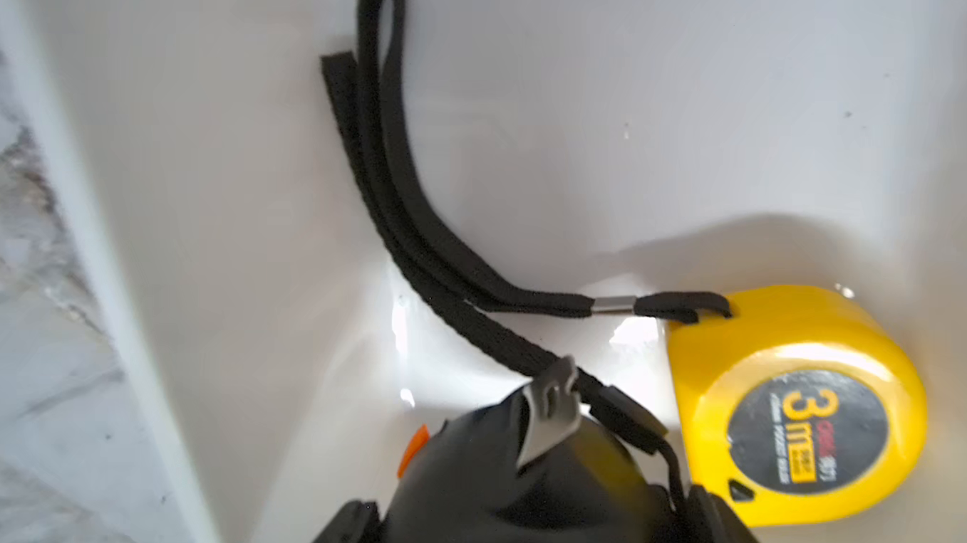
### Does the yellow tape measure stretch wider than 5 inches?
No

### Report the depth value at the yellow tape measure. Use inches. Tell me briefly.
Roughly 4.3 inches.

